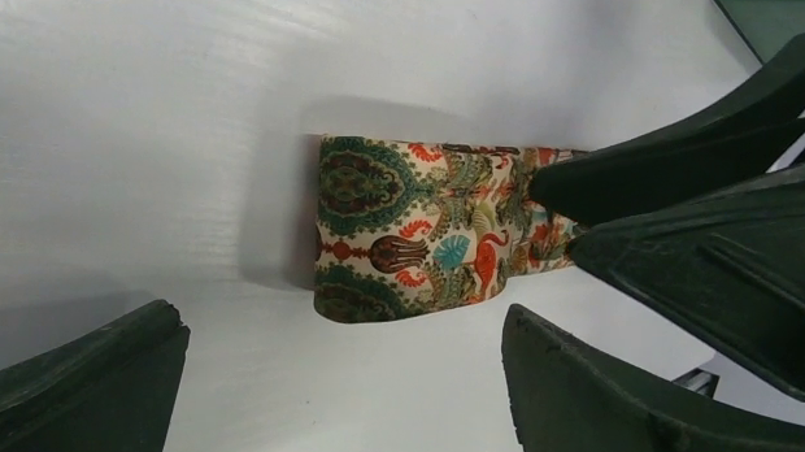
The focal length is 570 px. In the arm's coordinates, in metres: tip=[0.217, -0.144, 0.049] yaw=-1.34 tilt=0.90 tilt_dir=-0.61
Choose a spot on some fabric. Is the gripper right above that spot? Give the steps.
Fabric: at (433, 226)
Where the gripper would land: (253, 269)
Gap right in the image ≈ 0.041 m
Gap up in the image ≈ 0.014 m
Image right, in the arm's axes = (cos(yaw), sin(yaw)) = (cos(-1.34), sin(-1.34)) = (0.229, -0.973)
Image up, in the arm's axes = (-sin(yaw), cos(yaw)) = (0.973, 0.229)
Move = gap right × image right + gap up × image up = 0.041 × (0.229, -0.973) + 0.014 × (0.973, 0.229) = (0.023, -0.037) m
New position = tip + move = (0.217, -0.144) + (0.023, -0.037) = (0.240, -0.181) m
Length of the move = √(0.023² + (-0.037)²) = 0.044 m
Lined up (within 0.02 m)? 0.044 ≥ 0.02, so no
